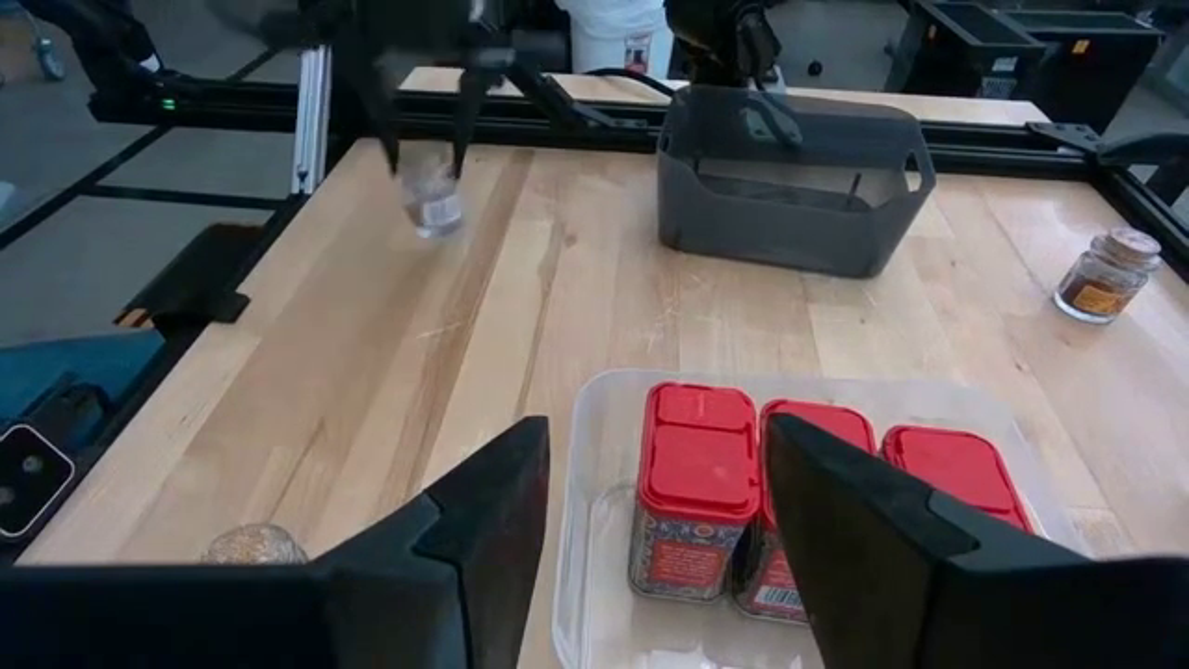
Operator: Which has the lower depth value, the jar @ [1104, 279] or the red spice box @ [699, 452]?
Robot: the red spice box
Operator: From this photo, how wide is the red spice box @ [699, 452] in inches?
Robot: 1.8 inches
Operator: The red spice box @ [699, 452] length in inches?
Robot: 3.8 inches
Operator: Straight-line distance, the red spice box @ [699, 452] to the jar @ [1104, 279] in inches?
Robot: 14.3 inches
